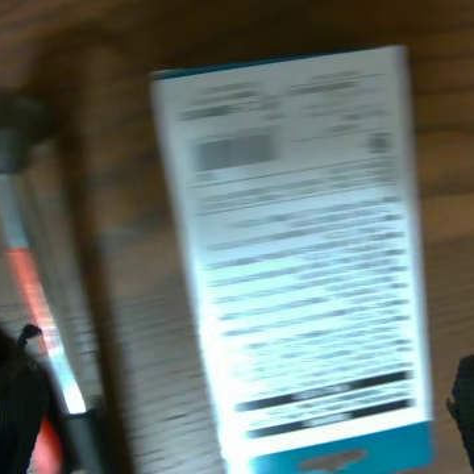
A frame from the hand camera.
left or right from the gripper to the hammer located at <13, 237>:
Left.
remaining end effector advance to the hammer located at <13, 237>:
0.04 m.
